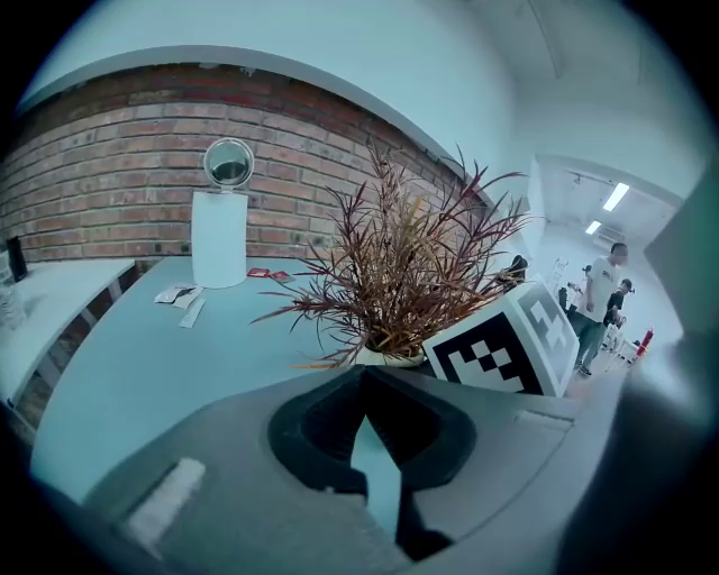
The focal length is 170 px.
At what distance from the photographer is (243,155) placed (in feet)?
1.012

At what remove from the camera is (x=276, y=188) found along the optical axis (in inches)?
19.70

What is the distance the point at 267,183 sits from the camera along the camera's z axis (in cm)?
47.8

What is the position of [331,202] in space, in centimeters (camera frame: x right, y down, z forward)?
(-11.3, -32.6, 62.5)

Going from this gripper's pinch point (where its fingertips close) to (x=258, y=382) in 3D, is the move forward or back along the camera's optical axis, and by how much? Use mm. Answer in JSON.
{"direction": "forward", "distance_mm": 64}

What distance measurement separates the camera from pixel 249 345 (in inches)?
8.68

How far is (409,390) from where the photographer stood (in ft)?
0.240

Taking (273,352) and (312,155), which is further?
(312,155)

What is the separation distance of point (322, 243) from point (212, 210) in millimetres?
438

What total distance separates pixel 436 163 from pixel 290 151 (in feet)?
2.543

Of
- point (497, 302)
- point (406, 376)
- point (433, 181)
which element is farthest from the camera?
point (433, 181)

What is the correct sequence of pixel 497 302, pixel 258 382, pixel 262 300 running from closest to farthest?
pixel 497 302 → pixel 258 382 → pixel 262 300

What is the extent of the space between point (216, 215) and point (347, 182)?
0.503m

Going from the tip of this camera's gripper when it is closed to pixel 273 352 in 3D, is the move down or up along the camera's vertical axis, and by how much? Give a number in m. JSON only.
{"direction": "down", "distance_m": 0.045}

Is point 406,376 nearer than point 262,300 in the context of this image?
Yes

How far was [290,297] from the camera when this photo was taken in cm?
37.3

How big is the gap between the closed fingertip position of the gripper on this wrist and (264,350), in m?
0.191

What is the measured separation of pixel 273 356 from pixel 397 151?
0.893m

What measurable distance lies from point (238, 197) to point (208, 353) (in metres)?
0.312

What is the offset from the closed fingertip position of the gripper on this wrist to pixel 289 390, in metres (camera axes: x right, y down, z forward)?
(-0.042, -0.003, -0.040)

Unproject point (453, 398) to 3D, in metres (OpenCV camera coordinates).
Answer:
(0.041, 0.050, 0.062)

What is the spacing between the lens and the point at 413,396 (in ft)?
0.221

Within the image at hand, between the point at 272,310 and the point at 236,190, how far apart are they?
1.450 feet

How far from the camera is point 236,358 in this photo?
19.2 centimetres

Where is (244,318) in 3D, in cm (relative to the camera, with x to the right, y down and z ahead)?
(-20.9, 6.0, 26.8)

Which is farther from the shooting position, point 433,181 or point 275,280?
point 433,181

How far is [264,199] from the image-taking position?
495 millimetres
